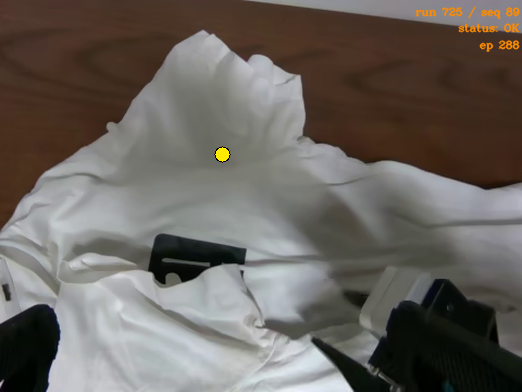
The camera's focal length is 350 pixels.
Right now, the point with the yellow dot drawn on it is 0.271 m from the gripper tips.
